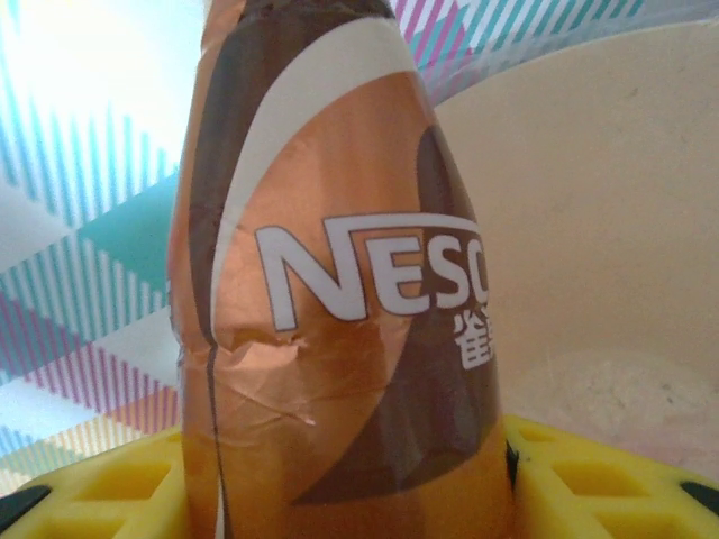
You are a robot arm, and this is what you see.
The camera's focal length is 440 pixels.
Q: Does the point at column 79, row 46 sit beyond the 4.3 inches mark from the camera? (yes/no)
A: yes
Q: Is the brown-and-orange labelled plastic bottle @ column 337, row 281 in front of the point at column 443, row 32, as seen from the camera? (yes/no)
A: yes
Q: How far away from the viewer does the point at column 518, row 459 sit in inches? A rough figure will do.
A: 3
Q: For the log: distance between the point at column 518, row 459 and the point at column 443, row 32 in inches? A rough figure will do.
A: 9
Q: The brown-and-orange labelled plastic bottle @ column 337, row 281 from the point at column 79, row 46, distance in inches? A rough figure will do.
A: 9
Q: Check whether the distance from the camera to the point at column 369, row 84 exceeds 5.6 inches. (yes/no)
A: no
